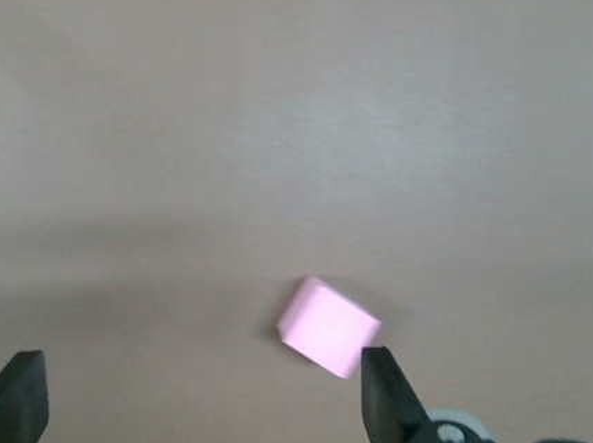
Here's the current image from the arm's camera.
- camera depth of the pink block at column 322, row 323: 47 cm
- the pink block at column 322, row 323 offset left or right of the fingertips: right by 9 cm
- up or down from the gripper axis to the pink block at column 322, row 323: down
